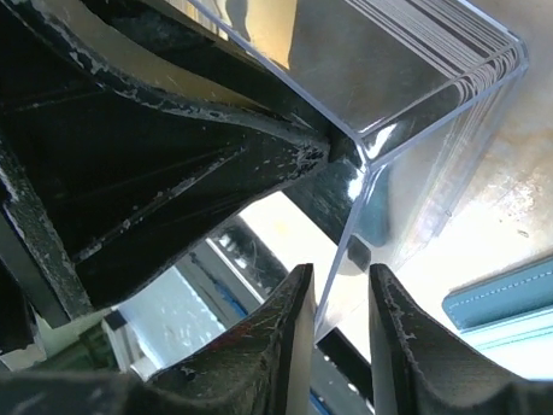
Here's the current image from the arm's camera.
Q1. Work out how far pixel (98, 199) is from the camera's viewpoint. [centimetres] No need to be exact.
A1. approx. 12cm

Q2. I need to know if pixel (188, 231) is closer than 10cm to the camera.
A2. no

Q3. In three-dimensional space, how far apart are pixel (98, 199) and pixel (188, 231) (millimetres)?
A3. approx. 27mm

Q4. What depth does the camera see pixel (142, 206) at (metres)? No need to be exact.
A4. approx. 0.13m

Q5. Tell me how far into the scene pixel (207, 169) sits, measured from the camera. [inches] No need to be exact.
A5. approx. 5in

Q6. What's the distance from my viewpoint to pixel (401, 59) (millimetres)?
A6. approx. 115mm

